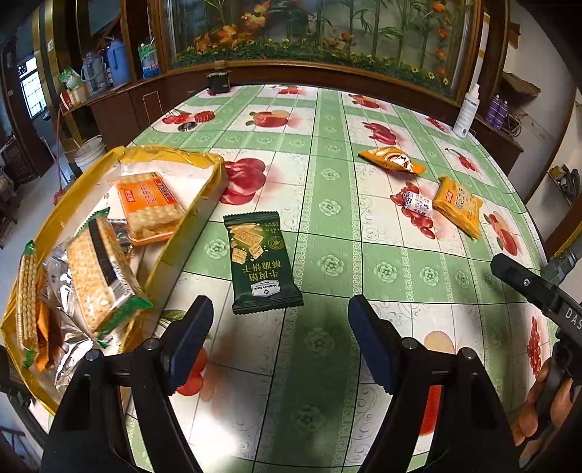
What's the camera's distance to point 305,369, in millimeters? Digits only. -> 134
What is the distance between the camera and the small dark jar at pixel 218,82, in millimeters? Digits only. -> 448
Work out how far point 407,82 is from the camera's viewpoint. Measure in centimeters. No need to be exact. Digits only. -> 87
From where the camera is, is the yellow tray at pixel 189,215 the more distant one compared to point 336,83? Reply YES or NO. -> NO.
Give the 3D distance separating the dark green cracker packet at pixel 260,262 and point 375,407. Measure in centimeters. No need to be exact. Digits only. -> 14
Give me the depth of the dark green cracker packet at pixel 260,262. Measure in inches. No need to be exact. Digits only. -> 7
